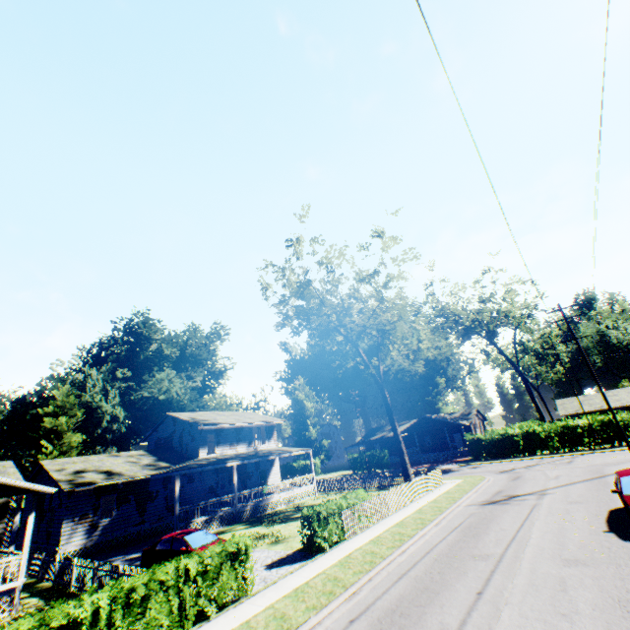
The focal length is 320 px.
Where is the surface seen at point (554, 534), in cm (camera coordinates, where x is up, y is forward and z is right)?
(-844, 1213, 923)

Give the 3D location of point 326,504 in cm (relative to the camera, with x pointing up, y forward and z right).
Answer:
(-924, 1536, 55)

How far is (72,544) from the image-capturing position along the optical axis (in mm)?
20609

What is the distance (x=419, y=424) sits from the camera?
51.2 meters

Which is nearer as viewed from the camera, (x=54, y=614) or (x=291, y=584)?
(x=54, y=614)

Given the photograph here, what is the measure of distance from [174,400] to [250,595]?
120 ft

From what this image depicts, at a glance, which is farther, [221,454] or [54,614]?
[221,454]

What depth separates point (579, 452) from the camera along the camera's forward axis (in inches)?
1240

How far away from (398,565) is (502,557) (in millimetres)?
3591

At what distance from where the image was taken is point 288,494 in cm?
2966

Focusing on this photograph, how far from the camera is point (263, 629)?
8594 millimetres

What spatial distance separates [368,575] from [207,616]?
17.5ft

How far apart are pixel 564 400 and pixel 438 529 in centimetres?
4848

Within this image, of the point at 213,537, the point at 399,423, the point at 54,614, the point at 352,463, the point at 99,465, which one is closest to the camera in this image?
the point at 54,614

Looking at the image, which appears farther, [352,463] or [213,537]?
[352,463]

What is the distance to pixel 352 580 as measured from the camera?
10.7 metres

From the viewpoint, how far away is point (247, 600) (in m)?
10.5

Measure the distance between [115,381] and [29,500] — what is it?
20439mm

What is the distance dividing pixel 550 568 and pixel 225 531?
66.4 ft

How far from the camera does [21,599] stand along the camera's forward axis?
582 inches

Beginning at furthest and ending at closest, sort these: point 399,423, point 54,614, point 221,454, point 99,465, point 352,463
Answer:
point 399,423 → point 352,463 → point 221,454 → point 99,465 → point 54,614

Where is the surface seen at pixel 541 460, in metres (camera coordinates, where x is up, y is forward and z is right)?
(-14.35, 31.14, 22.43)

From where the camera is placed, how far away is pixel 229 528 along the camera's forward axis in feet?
76.4
